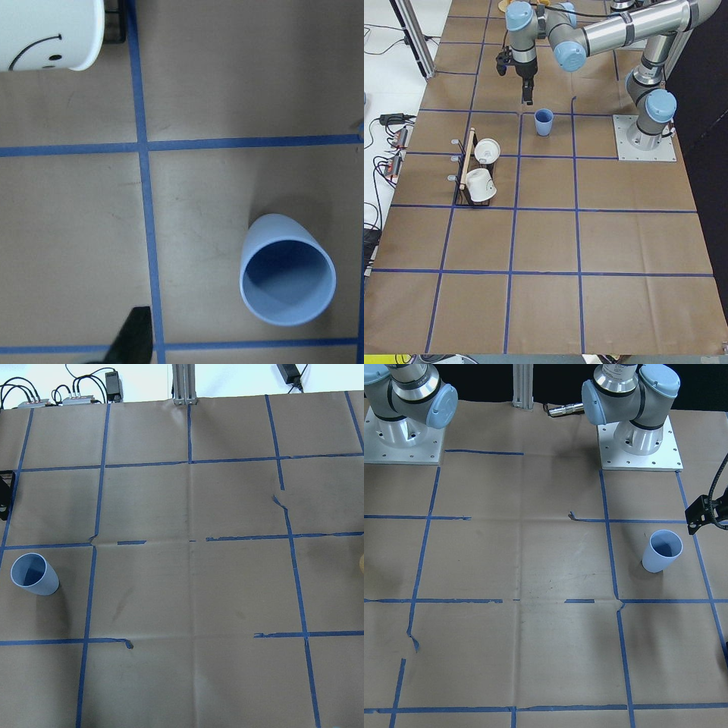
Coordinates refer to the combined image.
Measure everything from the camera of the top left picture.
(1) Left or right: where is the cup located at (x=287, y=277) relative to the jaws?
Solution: right
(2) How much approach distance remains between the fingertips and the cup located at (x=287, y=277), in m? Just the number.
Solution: 0.194
